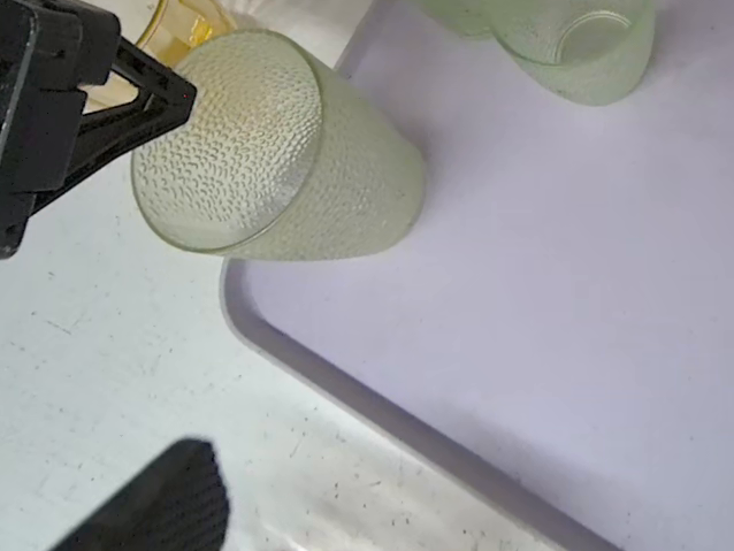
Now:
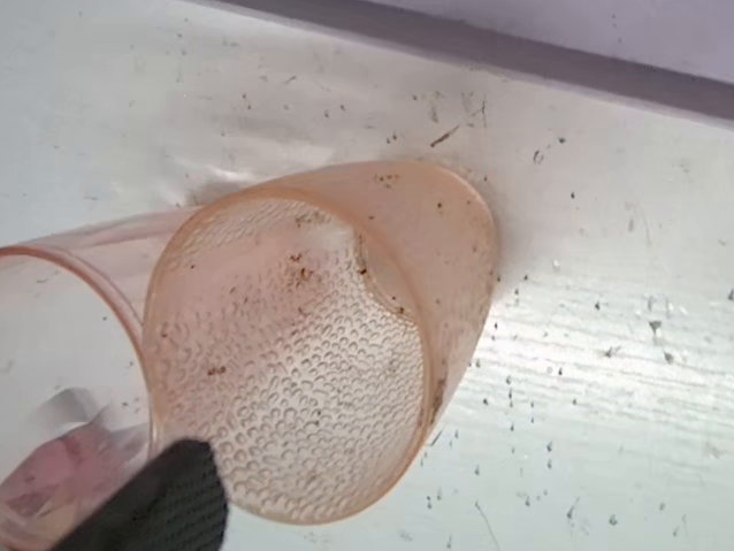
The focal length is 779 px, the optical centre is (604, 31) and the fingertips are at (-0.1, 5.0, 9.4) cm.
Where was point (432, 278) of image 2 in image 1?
out of view
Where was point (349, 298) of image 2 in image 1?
out of view
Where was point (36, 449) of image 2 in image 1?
out of view
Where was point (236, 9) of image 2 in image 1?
[356, 415]
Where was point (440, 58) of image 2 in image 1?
[492, 505]
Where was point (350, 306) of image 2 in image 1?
out of view
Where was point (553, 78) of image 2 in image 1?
out of view
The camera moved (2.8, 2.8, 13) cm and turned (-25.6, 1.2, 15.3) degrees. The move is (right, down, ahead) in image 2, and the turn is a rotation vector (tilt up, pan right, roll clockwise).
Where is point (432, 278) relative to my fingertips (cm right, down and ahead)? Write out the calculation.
Same point in image 1: out of view, so can't triangulate
Depth ≈ 17.6 cm
Right of the camera ≈ -3.9 cm
Down from the camera ≈ 5.2 cm
Offset = (right, down, depth) - fingertips = (-3.9, 5.2, 17.6) - (-0.1, 5.0, 9.4) = (-3.8, 0.2, 8.2) cm
Would closing now pinch that exact spot? no
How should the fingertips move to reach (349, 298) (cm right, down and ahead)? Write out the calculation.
Same point in image 1: out of view, so can't triangulate
Depth ≈ 24.6 cm
Right of the camera ≈ -8.1 cm
Down from the camera ≈ 7.9 cm
Offset = (right, down, depth) - fingertips = (-8.1, 7.9, 24.6) - (-0.1, 5.0, 9.4) = (-8.0, 2.9, 15.2) cm
Would closing now pinch that exact spot? no
